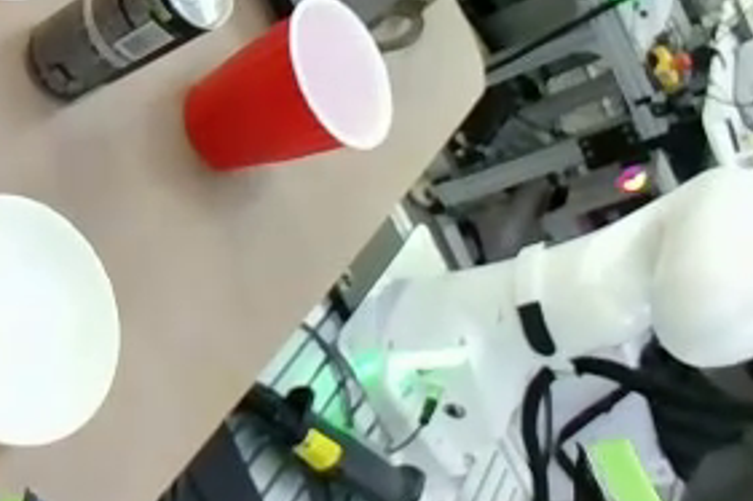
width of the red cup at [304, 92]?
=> about 7.8 centimetres
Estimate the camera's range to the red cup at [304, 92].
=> about 54.1 centimetres
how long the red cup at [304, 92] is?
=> about 12.6 centimetres
